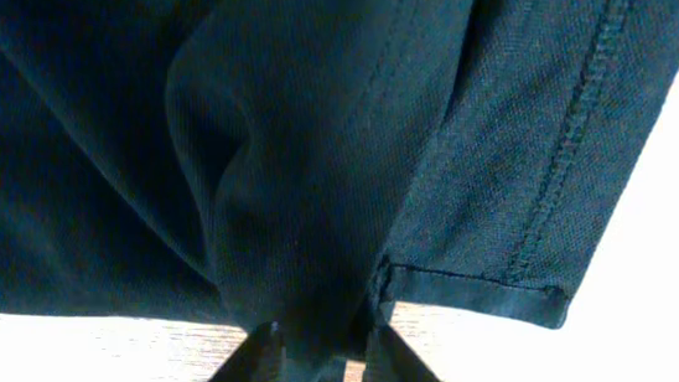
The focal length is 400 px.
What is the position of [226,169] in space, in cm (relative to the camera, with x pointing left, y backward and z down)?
(2.8, -10.0, -0.5)

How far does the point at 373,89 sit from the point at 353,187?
22 millimetres

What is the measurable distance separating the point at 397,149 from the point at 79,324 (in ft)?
0.456

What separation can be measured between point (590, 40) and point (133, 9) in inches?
4.27

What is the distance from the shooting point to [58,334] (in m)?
0.151

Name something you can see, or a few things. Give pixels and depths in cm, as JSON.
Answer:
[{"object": "black garment", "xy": [302, 160], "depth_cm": 9.2}]

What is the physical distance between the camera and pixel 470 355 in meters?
0.126

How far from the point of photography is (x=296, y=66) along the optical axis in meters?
0.087

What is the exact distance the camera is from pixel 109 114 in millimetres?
107

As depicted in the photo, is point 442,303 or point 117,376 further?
point 117,376

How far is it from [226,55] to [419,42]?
43mm

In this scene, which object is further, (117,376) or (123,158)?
(117,376)

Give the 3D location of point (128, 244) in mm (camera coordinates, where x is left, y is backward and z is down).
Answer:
(63, -117, 16)

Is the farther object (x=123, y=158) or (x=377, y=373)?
(x=123, y=158)

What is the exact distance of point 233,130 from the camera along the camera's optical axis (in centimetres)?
9.7

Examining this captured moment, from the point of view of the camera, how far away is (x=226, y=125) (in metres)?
0.097

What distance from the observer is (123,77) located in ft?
0.346

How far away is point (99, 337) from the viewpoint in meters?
0.148
